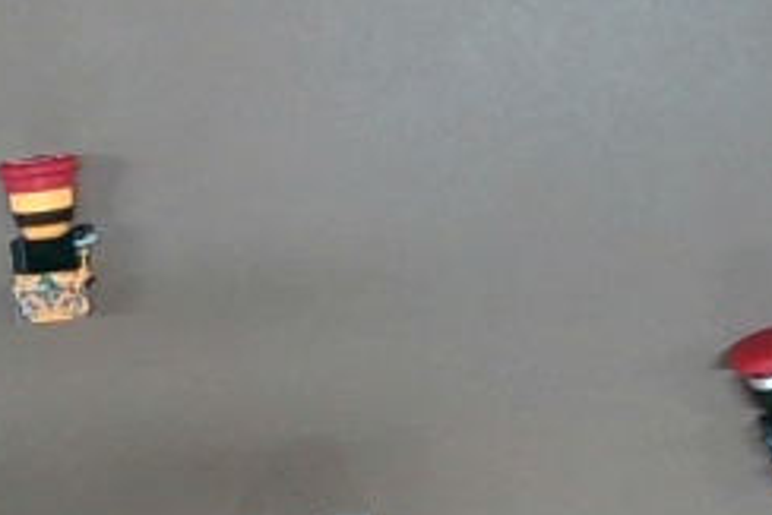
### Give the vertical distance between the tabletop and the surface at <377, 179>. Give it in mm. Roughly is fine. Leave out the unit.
0

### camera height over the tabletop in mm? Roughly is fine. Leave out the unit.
592

